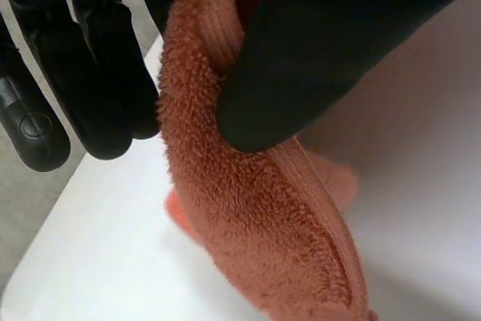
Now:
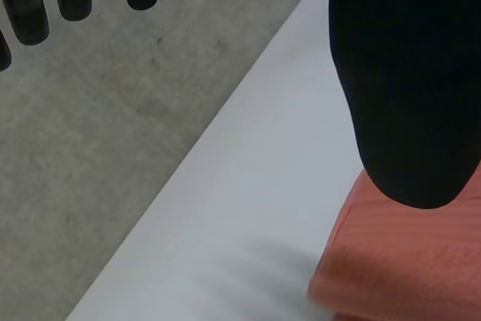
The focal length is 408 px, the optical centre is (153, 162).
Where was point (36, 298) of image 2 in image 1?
[27, 188]
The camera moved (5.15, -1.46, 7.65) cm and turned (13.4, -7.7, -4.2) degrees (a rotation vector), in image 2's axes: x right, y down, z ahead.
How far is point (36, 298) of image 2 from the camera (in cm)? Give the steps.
Match in image 1: (27, 188)
Lens distortion: small
With the camera's turn undone = (27, 188) rotated by (-13.4, 7.7, 4.2) degrees = (76, 277)
Disparity in x = 76 - 36 = 40 px
Pixels from centre = 76 - 153 = -77 px
Depth = (focal length · move right - pixels from centre · move ahead) / disparity = (408 · 5.15 - (-77) · 7.65) / 40 = (2101.2 - (-589.05)) / 40 = 2690.25 / 40 = 67.3 cm
